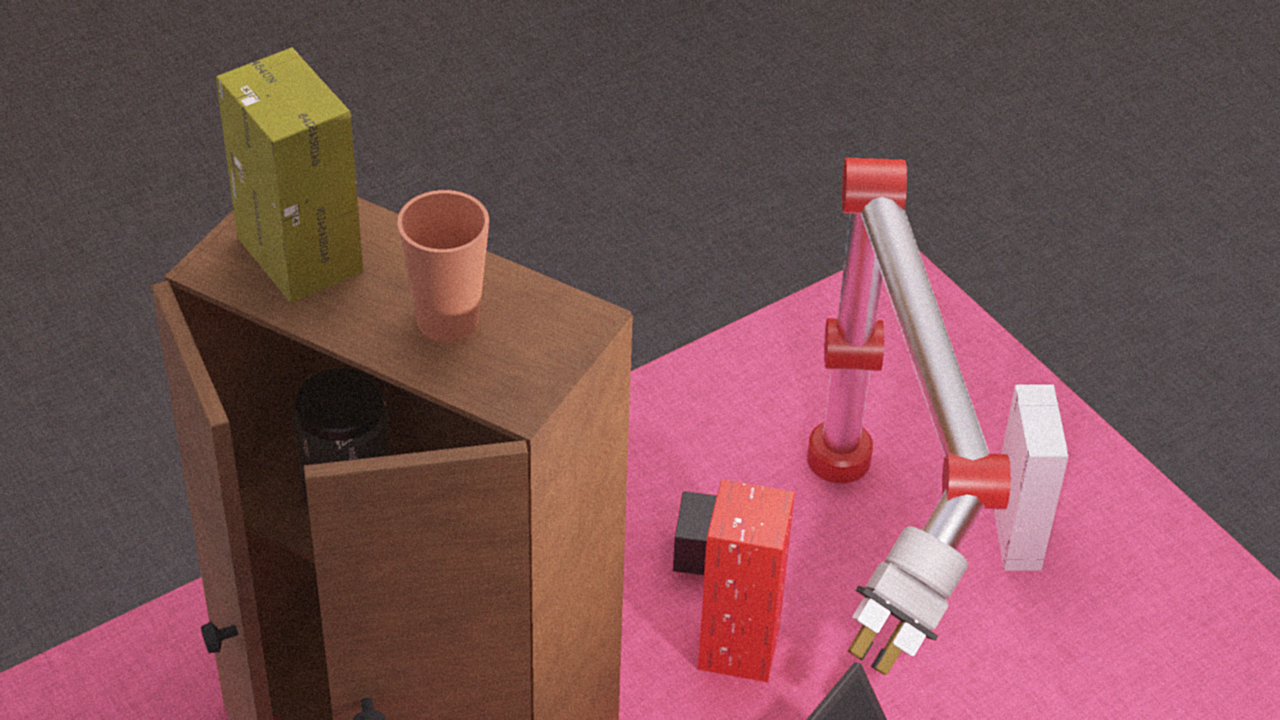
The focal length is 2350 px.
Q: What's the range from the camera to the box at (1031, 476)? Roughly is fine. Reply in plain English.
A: The distance between the lens and the box at (1031, 476) is 233 cm.
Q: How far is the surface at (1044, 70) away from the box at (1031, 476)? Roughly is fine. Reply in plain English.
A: distance from the surface at (1044, 70) to the box at (1031, 476) is roughly 178 cm
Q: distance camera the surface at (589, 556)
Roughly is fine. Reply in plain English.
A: The distance between the camera and the surface at (589, 556) comes out to 200 cm.
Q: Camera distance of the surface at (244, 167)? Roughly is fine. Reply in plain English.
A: The surface at (244, 167) appears at a camera distance of 183 cm.
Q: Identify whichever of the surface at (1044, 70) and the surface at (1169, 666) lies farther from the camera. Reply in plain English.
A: In terms of distance to the camera, between the surface at (1044, 70) and the surface at (1169, 666) the larger belongs to the surface at (1044, 70).
